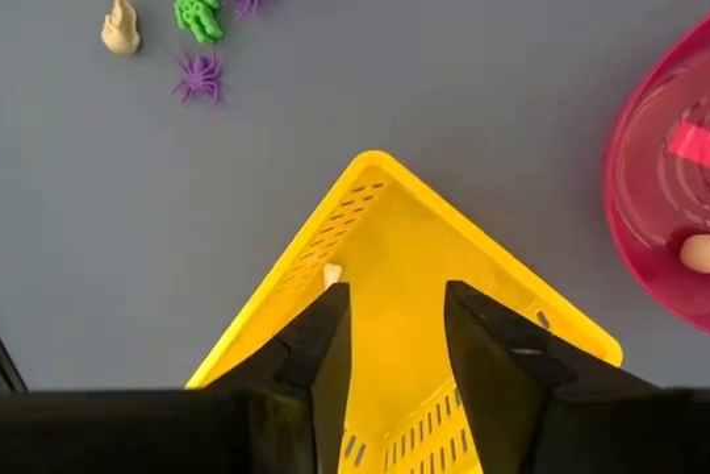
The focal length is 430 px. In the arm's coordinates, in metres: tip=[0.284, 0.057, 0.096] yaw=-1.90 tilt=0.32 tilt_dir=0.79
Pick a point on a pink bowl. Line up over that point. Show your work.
Pink bowl: pixel (648, 157)
Where the gripper would land: (439, 231)
Gap right in the image ≈ 0.082 m
Gap up in the image ≈ 0.035 m
Image right, in the arm's axes = (cos(yaw), sin(yaw)) = (cos(-1.90), sin(-1.90)) = (-0.323, -0.946)
Image up, in the arm's axes = (-sin(yaw), cos(yaw)) = (0.946, -0.323)
Move = gap right × image right + gap up × image up = 0.082 × (-0.323, -0.946) + 0.035 × (0.946, -0.323) = (0.007, -0.089) m
Target = tip + move = (0.284, 0.057) + (0.007, -0.089) = (0.291, -0.032) m
Distance to move = √(0.007² + (-0.089)²) = 0.089 m
Lined up already (within 0.02 m)? 0.089 ≥ 0.02, so no
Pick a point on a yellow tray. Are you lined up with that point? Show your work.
Yellow tray: pixel (389, 263)
Where the gripper would land: (439, 231)
Gap right in the image ≈ -0.023 m
Gap up in the image ≈ -0.017 m
Image right, in the arm's axes = (cos(yaw), sin(yaw)) = (cos(-1.90), sin(-1.90)) = (-0.323, -0.946)
Image up, in the arm's axes = (-sin(yaw), cos(yaw)) = (0.946, -0.323)
Move = gap right × image right + gap up × image up = -0.023 × (-0.323, -0.946) + (-0.017) × (0.946, -0.323) = (-0.009, 0.027) m
Target = tip + move = (0.284, 0.057) + (-0.009, 0.027) = (0.275, 0.084) m
Distance to move = √((-0.009)² + 0.027²) = 0.028 m
Lined up (within 0.02 m)? 0.028 ≥ 0.02, so no
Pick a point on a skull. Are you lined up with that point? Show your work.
Skull: pixel (708, 253)
Where the gripper would land: (439, 231)
Gap right in the image ≈ 0.103 m
Gap up in the image ≈ -0.001 m
Image right, in the arm's axes = (cos(yaw), sin(yaw)) = (cos(-1.90), sin(-1.90)) = (-0.323, -0.946)
Image up, in the arm's axes = (-sin(yaw), cos(yaw)) = (0.946, -0.323)
Move = gap right × image right + gap up × image up = 0.103 × (-0.323, -0.946) + (-0.001) × (0.946, -0.323) = (-0.034, -0.097) m
Target = tip + move = (0.284, 0.057) + (-0.034, -0.097) = (0.250, -0.040) m
Distance to move = √((-0.034)² + (-0.097)²) = 0.103 m
Lined up (within 0.02 m)? 0.103 ≥ 0.02, so no
